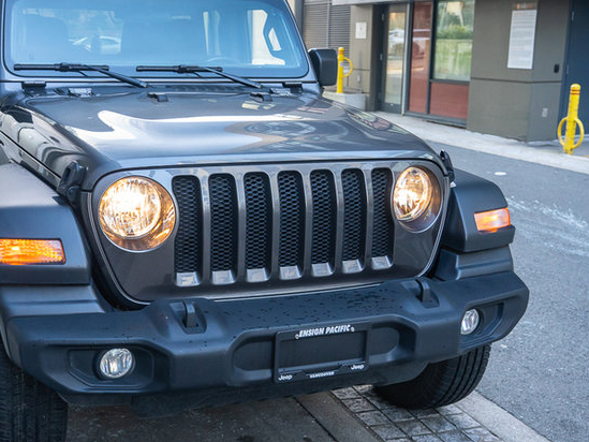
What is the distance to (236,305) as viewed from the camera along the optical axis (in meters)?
2.92

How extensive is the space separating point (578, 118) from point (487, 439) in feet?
38.9

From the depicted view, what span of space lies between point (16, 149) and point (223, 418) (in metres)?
1.63

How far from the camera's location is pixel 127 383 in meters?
2.72

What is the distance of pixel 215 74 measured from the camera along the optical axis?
4.25 meters

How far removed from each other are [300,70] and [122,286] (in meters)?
2.18

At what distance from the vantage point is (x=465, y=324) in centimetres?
325

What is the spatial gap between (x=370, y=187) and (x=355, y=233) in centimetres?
19

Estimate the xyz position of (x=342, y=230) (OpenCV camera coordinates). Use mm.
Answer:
(184, 35, 3111)

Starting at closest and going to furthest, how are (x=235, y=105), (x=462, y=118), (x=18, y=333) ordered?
(x=18, y=333)
(x=235, y=105)
(x=462, y=118)

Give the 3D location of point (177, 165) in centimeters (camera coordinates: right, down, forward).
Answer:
(-42, -20, 284)

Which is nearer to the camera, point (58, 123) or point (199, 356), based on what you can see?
point (199, 356)

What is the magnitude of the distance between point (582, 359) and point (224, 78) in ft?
8.64

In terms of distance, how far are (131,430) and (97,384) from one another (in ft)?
3.63

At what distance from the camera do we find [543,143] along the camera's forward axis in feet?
46.6

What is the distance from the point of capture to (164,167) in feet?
9.26

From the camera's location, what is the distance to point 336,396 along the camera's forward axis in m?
4.18

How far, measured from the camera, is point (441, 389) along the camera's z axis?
3.82 meters

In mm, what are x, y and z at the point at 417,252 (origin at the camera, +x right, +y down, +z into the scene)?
(499, 129, 3317)

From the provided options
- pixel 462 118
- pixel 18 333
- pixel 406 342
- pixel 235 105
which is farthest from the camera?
pixel 462 118

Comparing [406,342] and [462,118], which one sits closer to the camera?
[406,342]

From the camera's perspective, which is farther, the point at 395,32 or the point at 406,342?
the point at 395,32

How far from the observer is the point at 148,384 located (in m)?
2.71
